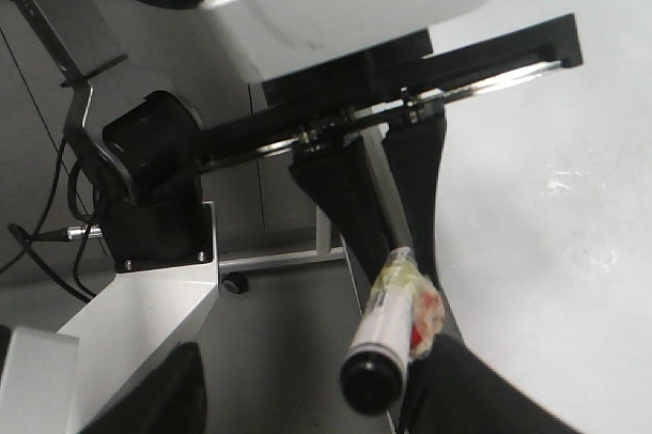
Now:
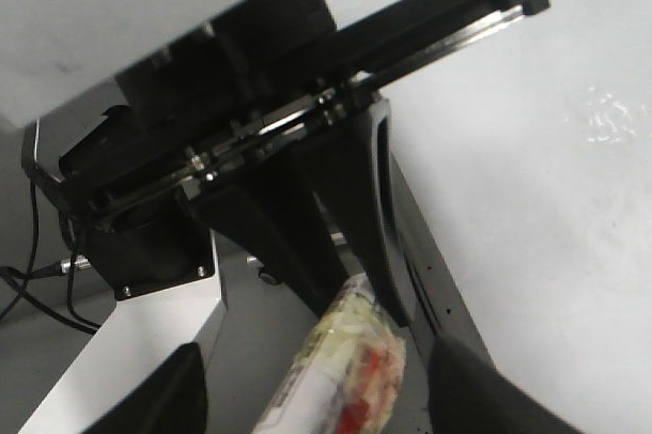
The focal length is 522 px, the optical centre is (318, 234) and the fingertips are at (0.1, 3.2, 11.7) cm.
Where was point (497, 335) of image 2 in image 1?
[477, 334]
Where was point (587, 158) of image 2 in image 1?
[568, 196]
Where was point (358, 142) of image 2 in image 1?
[437, 138]
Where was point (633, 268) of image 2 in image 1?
[596, 286]
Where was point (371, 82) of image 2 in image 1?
[443, 98]
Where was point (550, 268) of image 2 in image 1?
[529, 282]
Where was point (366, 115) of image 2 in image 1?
[443, 120]
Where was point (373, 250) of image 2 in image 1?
[426, 226]
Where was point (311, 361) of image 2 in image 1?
[391, 288]
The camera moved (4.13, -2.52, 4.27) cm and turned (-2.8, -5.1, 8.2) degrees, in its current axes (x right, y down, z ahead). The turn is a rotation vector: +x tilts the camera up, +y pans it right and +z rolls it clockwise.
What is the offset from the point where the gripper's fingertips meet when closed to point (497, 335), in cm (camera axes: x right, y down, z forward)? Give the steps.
Match in image 1: (477, 334)
Lens distortion: small
Corrected for the turn = (477, 334) rotated by (2.8, 5.1, -8.2) degrees = (539, 283)
Parallax in y = 283 - 335 = -52 px
Pixels from centre = 283 - 234 = 49 px
Depth = (focal length × move down - pixels from centre × move ahead) / parallax = (522 × (-2.52) - 49 × 4.27) / (-52) = (-1315.44 - 209.23) / (-52) = -1524.67 / (-52) = 29.3 cm
Right of the camera = (x - centre x) × depth / focal length = (497 - 318) × 29.3 / 522 = 10.0 cm
Down from the camera = (y - centre y) × depth / focal length = (335 - 234) × 29.3 / 522 = 5.7 cm
From the fingertips = (right, down, depth) - fingertips = (10.0, 5.7, 29.3) - (0.1, 3.2, 11.7) = (9.9, 2.5, 17.6) cm
If I closed now, would that point be between the fingertips? no
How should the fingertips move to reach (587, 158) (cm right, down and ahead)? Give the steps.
Match in image 1: (568, 196)
Lens distortion: small
Corrected for the turn = (568, 196) rotated by (2.8, 5.1, -8.2) degrees = (619, 127)
Parallax in x = 619 - 587 = 32 px
Pixels from centre = 619 - 318 = 301 px
Depth = (focal length × move right - pixels from centre × move ahead) / parallax = (522 × 4.13 - 301 × 4.27) / 32 = (2155.86 - 1285.27) / 32 = 870.59 / 32 = 27.2 cm
Right of the camera ≈ 13.8 cm
Down from the camera ≈ -3.9 cm
From the fingertips = (right, down, depth) - fingertips = (13.8, -3.9, 27.2) - (0.1, 3.2, 11.7) = (13.7, -7.1, 15.5) cm
If I closed now, would that point be between the fingertips? no
